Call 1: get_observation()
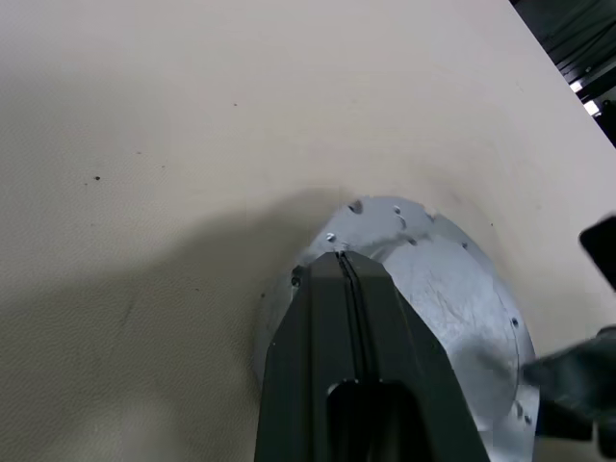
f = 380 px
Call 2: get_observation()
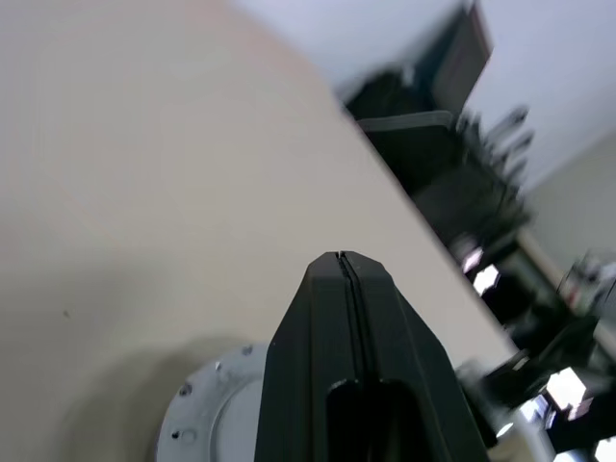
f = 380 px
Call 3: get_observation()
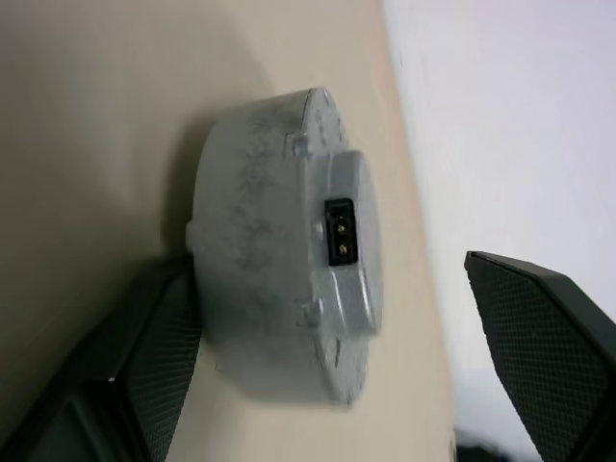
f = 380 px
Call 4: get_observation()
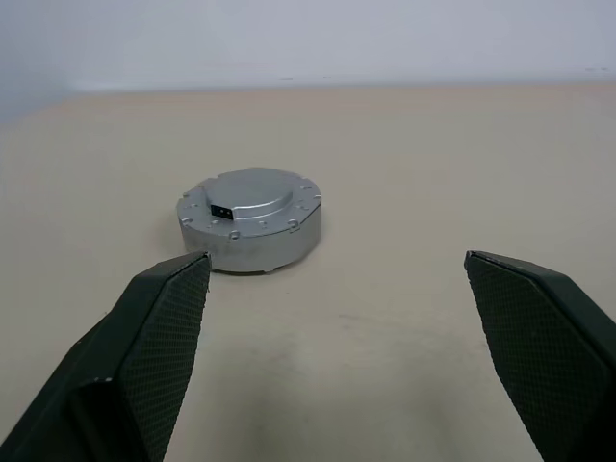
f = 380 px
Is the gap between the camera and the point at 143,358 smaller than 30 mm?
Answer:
Nope.
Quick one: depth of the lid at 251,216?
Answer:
217 mm or so.
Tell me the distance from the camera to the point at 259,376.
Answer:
Roughly 158 mm.
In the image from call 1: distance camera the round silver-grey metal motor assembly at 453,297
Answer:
115 mm or so.
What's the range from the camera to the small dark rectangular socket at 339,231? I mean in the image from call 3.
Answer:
81 mm or so.
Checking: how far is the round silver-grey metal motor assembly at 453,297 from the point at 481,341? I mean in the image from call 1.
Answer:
The distance is about 16 mm.
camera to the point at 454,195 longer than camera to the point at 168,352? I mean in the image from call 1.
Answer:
Yep.
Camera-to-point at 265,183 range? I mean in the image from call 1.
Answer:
148 mm.
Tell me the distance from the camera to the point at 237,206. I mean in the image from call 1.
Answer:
The camera is 137 mm from the point at 237,206.
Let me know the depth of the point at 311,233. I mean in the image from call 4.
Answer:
Estimated at 233 mm.
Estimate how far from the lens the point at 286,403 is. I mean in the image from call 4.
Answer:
That's 147 mm.
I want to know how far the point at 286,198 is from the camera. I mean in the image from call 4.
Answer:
Its depth is about 227 mm.
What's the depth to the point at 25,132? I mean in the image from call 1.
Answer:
108 mm, roughly.
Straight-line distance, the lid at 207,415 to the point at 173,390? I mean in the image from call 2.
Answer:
Just about 19 mm.
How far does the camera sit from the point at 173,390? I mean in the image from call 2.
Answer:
Somewhere near 170 mm.
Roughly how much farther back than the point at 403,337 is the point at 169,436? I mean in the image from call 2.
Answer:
I'd say 89 mm.
